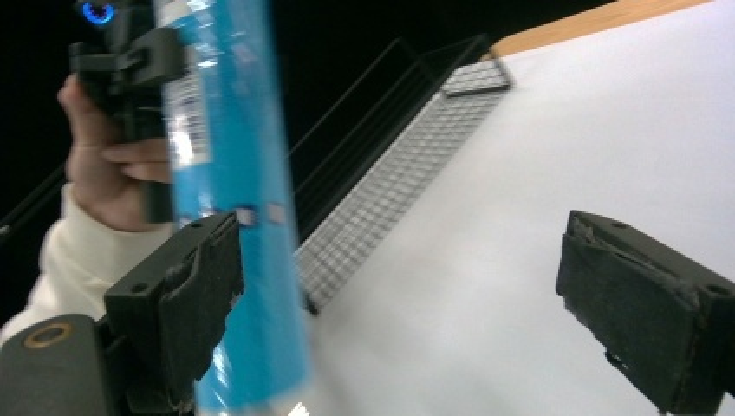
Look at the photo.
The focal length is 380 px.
From the lens, the spot at [122, 219] is about 279 millimeters away.
The vector from the spot at [311, 45] to the spot at [598, 129] has a length of 843 millimeters.
The range from the camera to the roll @ [227, 174] is 178 millimeters.
The distance between the camera and the spot at [311, 323] comes out to 411 millimeters.
From the spot at [122, 219] to the roll @ [227, 174] it is 156 millimeters.
From the viewpoint of this photo, the spot at [212, 106] is 180 millimeters away.
The segment joining the spot at [524, 364] and the spot at [557, 325] has a length of 32 millimeters.
When the spot at [598, 129] and the spot at [311, 45] are compared by distance to the camera, the closer is the spot at [598, 129].
